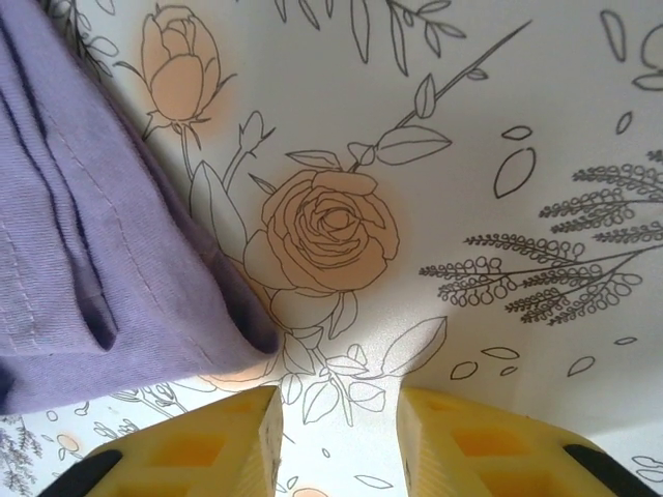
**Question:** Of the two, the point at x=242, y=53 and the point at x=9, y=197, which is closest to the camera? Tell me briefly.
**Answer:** It looks like the point at x=242, y=53 is nearer.

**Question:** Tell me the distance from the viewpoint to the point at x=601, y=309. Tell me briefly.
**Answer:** Roughly 6.9 centimeters from the viewpoint.

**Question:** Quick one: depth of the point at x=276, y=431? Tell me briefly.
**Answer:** About 8.6 centimeters from the camera.

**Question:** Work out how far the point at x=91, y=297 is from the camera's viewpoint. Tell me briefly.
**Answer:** Somewhere near 9.9 centimeters.

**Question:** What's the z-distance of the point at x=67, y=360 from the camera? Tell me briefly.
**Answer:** 11.8 centimeters, roughly.

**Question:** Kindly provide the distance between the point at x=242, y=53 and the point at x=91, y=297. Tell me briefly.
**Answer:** Somewhere around 7.1 centimeters.

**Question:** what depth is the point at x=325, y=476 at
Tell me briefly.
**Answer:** Depth: 11.2 centimeters.

